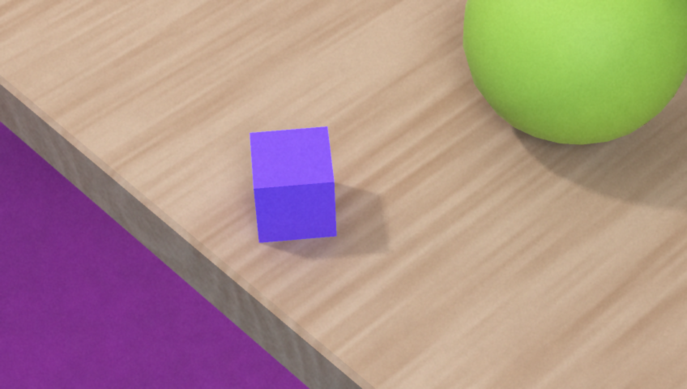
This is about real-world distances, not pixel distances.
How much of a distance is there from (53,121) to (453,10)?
0.535 feet

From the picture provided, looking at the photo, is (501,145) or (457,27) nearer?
(501,145)

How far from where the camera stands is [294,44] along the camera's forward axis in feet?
1.915

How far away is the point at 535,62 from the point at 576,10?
0.071 feet

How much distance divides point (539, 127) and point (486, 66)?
0.028m

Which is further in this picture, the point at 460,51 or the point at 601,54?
the point at 460,51

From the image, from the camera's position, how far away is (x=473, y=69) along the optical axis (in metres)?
0.521

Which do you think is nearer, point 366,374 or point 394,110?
point 366,374

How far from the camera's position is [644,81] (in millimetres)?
497

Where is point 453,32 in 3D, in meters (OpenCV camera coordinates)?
(0.043, -0.063, 0.586)

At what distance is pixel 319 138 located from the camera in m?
0.508

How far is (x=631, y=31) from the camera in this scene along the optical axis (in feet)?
1.606

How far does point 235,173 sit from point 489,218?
3.64 inches

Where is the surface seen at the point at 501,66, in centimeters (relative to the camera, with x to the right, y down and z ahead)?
(5.3, -4.3, 50.4)

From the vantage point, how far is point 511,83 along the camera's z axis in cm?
50.4

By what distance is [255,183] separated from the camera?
1.623 ft

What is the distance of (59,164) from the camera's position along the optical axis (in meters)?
0.573

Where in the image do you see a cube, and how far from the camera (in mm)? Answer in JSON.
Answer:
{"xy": [293, 184], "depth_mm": 494}
